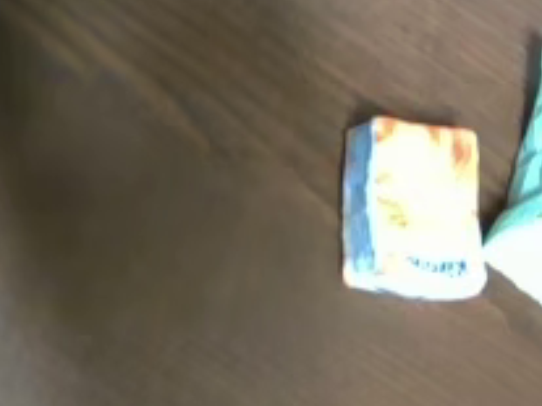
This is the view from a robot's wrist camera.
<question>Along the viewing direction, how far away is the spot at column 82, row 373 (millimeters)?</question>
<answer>The camera is 338 millimeters from the spot at column 82, row 373.</answer>
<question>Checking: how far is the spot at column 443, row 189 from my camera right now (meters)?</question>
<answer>It's 0.383 meters away.</answer>
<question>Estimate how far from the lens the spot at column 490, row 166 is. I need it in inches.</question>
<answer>That's 16.9 inches.</answer>
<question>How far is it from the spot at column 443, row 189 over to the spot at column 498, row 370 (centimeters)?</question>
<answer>The distance is about 8.8 centimeters.</answer>
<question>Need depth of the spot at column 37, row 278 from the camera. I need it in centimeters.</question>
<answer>The spot at column 37, row 278 sits about 33.9 centimeters away.</answer>
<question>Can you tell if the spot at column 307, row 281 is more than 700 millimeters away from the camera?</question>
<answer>No.</answer>
